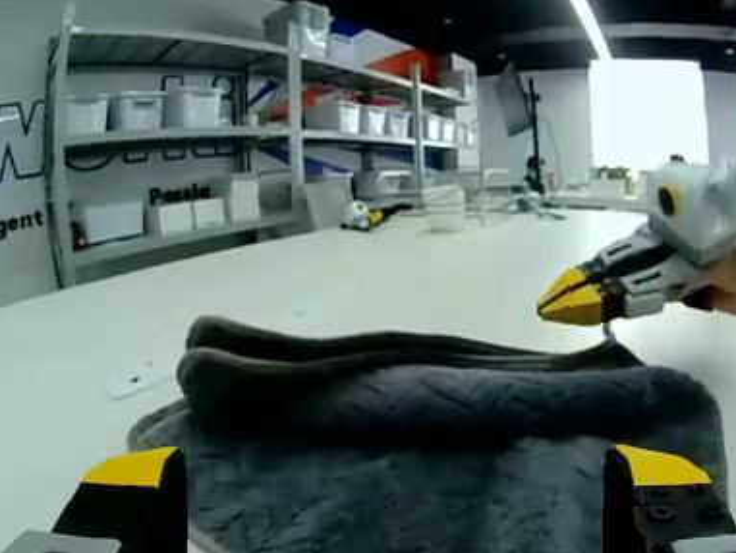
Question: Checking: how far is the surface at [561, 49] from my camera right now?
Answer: It's roughly 483.3 cm from the lens.

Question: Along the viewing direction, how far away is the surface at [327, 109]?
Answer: 290.6 cm.

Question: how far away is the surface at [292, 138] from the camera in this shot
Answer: It's 240.9 cm away.

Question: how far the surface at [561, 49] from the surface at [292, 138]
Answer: Around 474.8 cm, point to point.

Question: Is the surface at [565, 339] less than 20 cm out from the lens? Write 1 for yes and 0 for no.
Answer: 0

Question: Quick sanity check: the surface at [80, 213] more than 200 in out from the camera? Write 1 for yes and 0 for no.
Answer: 0

